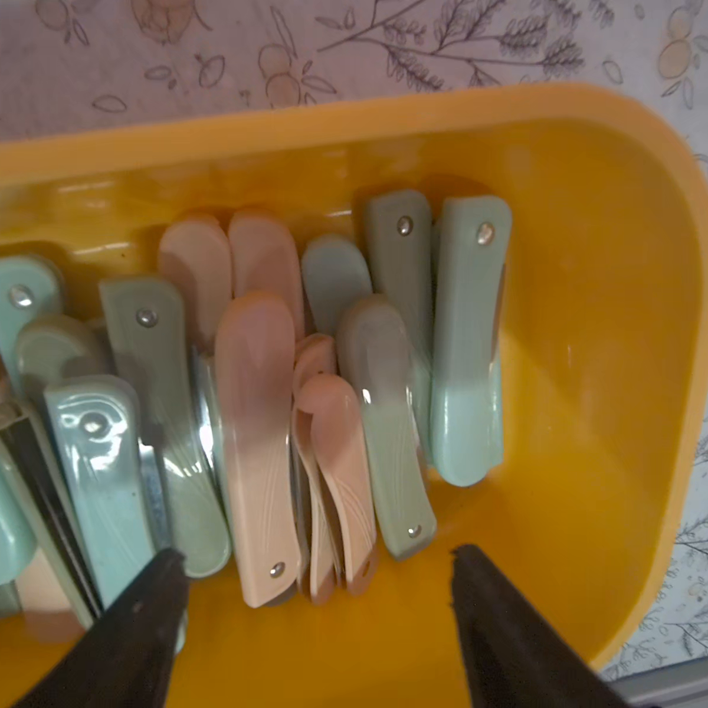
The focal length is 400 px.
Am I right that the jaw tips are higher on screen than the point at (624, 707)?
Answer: yes
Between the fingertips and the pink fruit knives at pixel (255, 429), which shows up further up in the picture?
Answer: the pink fruit knives at pixel (255, 429)
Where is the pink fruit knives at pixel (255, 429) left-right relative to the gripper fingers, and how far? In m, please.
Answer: left 0.020 meters
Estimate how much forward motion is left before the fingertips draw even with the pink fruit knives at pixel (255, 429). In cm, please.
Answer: approximately 3.9 centimeters
